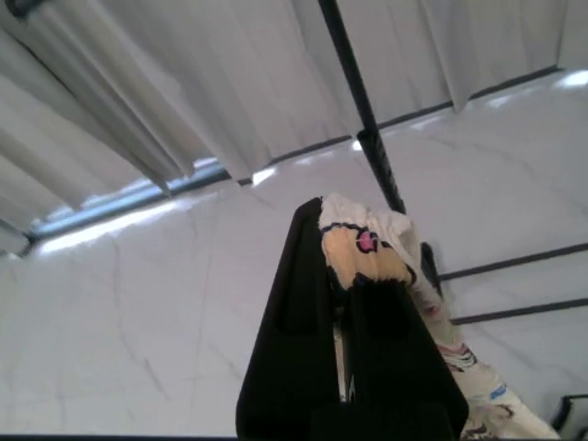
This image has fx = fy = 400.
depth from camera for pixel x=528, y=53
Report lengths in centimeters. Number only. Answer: 142.6
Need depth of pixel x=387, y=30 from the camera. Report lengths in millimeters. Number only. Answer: 1365
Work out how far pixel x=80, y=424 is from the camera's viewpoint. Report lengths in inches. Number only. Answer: 57.6
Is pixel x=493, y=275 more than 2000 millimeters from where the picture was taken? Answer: No
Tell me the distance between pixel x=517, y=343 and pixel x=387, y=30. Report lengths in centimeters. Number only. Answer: 107.0
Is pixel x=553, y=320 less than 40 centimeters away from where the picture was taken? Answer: No
